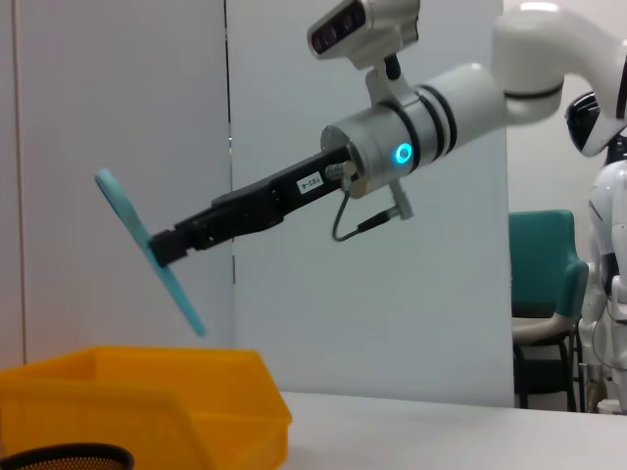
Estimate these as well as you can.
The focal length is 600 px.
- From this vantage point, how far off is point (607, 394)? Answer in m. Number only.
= 2.19
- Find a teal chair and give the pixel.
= (544, 263)
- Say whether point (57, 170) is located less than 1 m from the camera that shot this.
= Yep
